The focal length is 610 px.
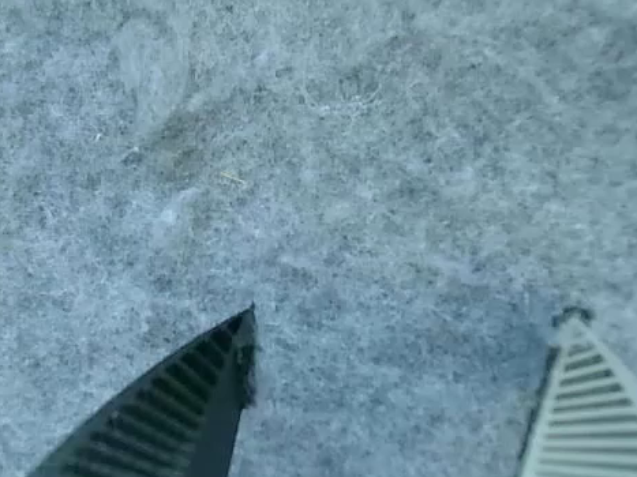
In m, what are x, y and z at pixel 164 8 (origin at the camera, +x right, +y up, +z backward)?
(-0.037, 0.055, -0.144)

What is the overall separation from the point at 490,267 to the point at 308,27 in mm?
64

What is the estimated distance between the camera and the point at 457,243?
0.417 ft

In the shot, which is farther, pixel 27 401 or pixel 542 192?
pixel 27 401

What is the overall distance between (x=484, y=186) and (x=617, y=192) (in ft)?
0.077

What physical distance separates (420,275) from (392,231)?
0.036 ft

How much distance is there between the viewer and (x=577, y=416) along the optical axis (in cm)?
8.6

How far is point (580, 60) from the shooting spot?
12.3 centimetres

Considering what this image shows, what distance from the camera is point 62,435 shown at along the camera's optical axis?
14.8 cm

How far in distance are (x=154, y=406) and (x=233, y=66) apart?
0.260 feet

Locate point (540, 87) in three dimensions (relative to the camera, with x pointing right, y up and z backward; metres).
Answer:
(0.043, 0.030, -0.124)

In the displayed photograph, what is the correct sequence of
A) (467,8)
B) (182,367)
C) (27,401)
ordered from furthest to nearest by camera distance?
(27,401), (467,8), (182,367)

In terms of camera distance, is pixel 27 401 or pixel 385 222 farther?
pixel 27 401

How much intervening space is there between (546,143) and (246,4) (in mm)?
72

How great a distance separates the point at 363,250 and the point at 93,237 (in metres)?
0.066

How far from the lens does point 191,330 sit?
5.51 inches

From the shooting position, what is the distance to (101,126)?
0.484ft

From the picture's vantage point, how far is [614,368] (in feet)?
0.307

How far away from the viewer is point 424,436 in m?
0.128

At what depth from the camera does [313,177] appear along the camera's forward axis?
13.5cm

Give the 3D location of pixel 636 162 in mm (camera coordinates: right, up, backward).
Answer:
(59, 14, -120)

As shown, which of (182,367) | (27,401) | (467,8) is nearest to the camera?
(182,367)

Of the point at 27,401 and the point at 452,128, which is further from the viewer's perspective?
the point at 27,401
